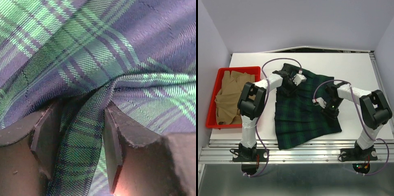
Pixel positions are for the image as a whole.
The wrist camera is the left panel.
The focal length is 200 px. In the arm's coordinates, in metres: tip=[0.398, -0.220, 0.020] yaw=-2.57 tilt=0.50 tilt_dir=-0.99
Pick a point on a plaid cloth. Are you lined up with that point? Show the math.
Plaid cloth: at (77, 146)
Spot straight below the gripper: (79, 97)
Gap right in the image ≈ -0.001 m
Gap up in the image ≈ -0.017 m
Image right, in the arm's axes = (cos(yaw), sin(yaw)) = (cos(-2.57), sin(-2.57)) = (-0.841, -0.541)
Image up, in the arm's axes = (-sin(yaw), cos(yaw)) = (0.541, -0.841)
Move = gap right * image right + gap up * image up = -0.001 * (-0.841, -0.541) + (-0.017) * (0.541, -0.841) = (-0.008, 0.015) m
New position = tip + move = (0.398, -0.220) + (-0.008, 0.015) = (0.390, -0.205) m
Length of the move = sqrt((-0.008)^2 + 0.015^2) = 0.017 m
Lined up (within 0.02 m)? 0.017 < 0.02, so yes
